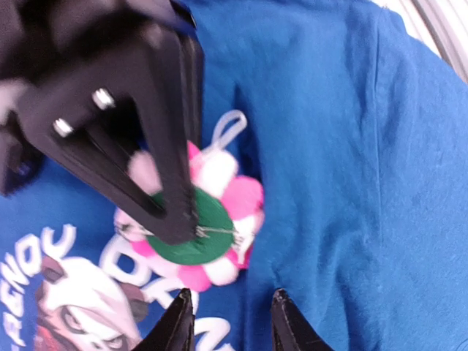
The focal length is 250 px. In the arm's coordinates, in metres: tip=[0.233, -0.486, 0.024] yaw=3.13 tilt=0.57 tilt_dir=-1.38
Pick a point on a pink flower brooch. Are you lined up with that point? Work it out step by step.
Pink flower brooch: pixel (229, 197)
Where the gripper would land: (236, 289)
Gap right in the image ≈ 0.000 m
Gap up in the image ≈ 0.043 m
Image right, in the arm's axes = (cos(yaw), sin(yaw)) = (cos(3.13), sin(3.13)) = (-1.000, 0.012)
Image up, in the arm's axes = (-sin(yaw), cos(yaw)) = (-0.012, -1.000)
Move = gap right × image right + gap up × image up = 0.000 × (-1.000, 0.012) + 0.043 × (-0.012, -1.000) = (-0.001, -0.043) m
New position = tip + move = (0.233, -0.486) + (-0.001, -0.043) = (0.232, -0.529) m
Distance to move = √((-0.001)² + (-0.043)²) = 0.043 m
Lined up (within 0.02 m)? 0.043 ≥ 0.02, so no
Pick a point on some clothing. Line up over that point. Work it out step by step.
Clothing: pixel (353, 144)
Where the gripper would land: (236, 289)
Gap right in the image ≈ 0.055 m
Gap up in the image ≈ 0.068 m
Image right, in the arm's axes = (cos(yaw), sin(yaw)) = (cos(3.13), sin(3.13)) = (-1.000, 0.012)
Image up, in the arm's axes = (-sin(yaw), cos(yaw)) = (-0.012, -1.000)
Move = gap right × image right + gap up × image up = 0.055 × (-1.000, 0.012) + 0.068 × (-0.012, -1.000) = (-0.056, -0.067) m
New position = tip + move = (0.233, -0.486) + (-0.056, -0.067) = (0.177, -0.553) m
Distance to move = √((-0.056)² + (-0.067)²) = 0.087 m
Lined up to begin with (within 0.02 m)? 0.087 ≥ 0.02, so no
